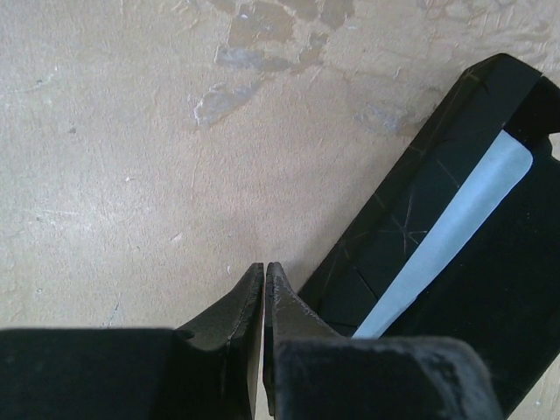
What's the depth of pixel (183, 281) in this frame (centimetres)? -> Pixel (183, 281) sits about 16.0 centimetres away.
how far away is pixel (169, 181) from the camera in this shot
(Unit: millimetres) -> 153 millimetres, roughly.
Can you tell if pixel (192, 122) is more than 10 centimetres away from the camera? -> Yep.
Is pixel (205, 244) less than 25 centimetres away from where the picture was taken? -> Yep.
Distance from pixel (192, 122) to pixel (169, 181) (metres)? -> It comes to 0.028 metres.
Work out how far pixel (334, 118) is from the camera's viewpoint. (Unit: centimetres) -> Roughly 16.2 centimetres.
